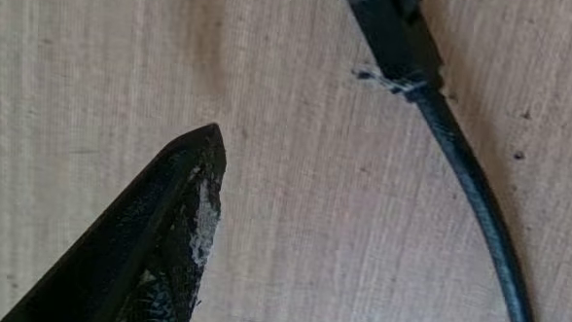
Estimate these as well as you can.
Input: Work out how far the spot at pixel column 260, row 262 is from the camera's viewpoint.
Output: 14.9 centimetres, roughly.
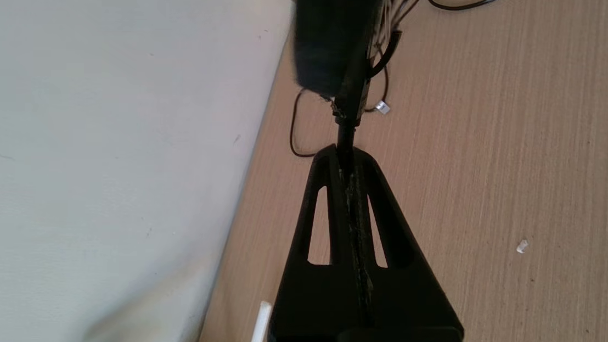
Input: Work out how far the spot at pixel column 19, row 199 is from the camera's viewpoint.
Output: 35.5 centimetres, roughly.
